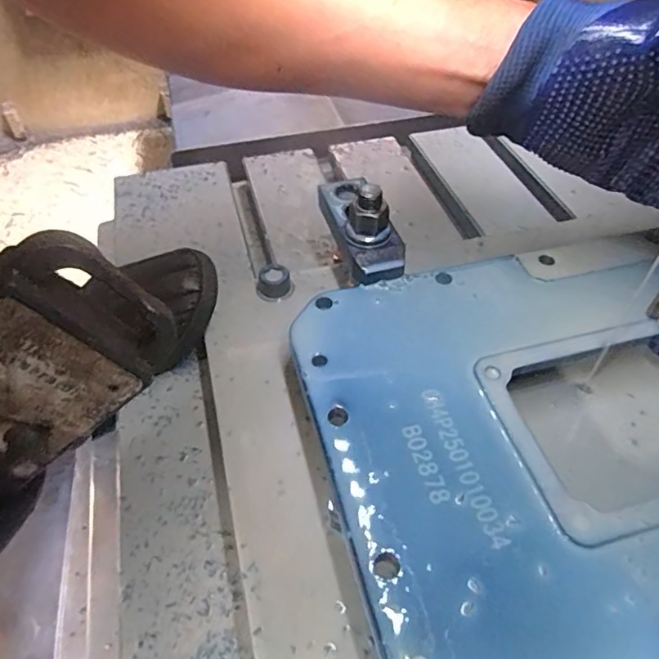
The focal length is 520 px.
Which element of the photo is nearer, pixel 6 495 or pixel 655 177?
pixel 6 495

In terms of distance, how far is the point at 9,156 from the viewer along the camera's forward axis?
1.39m

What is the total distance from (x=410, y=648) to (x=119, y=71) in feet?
5.07

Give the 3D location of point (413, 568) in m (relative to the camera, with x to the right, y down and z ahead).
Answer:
(0.038, 0.108, 0.234)

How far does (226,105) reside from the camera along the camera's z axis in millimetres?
882

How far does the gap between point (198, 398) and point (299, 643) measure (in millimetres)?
179

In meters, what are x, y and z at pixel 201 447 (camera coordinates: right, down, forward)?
(-0.086, 0.079, 0.346)

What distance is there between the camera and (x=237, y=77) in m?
0.28

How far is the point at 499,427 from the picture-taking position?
0.28m

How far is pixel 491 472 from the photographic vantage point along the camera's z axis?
26.2 centimetres

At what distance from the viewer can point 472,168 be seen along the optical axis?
0.57 meters

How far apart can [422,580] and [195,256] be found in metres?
0.25

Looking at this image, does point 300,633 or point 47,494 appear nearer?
point 300,633

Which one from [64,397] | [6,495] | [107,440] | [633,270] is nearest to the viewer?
[64,397]

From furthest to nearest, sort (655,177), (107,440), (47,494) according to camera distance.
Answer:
(47,494), (107,440), (655,177)

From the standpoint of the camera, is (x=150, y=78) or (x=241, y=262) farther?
(x=150, y=78)

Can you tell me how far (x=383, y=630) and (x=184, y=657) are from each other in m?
0.12

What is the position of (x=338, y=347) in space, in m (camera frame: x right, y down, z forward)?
(0.005, 0.011, 0.316)

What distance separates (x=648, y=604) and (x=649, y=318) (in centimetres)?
17.5

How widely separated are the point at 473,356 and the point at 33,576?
58.8cm

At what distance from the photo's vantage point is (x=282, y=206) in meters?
0.52

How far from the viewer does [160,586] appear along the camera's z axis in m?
0.29

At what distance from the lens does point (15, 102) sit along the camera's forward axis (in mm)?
1361
